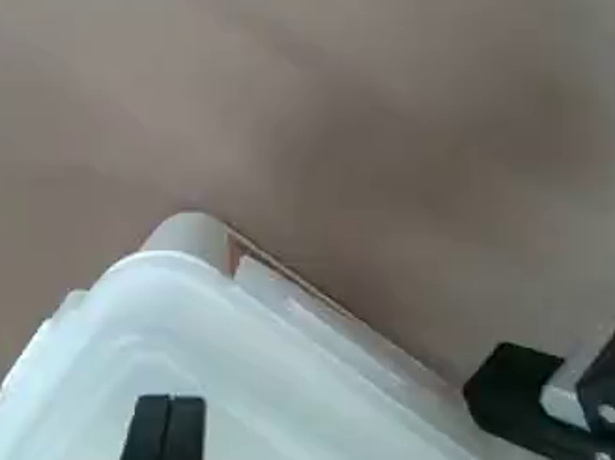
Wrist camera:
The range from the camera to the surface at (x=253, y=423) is 16 cm.
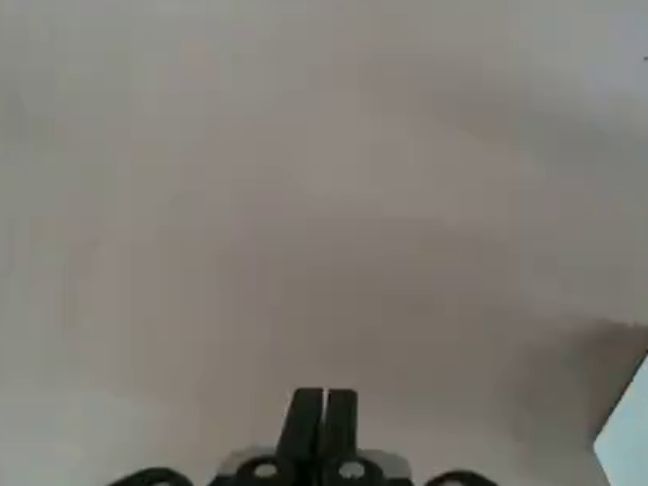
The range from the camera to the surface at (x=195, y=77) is 42 cm.
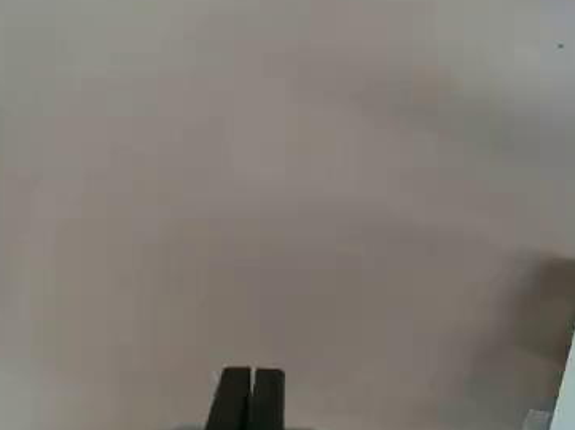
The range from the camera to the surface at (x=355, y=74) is 44 cm.
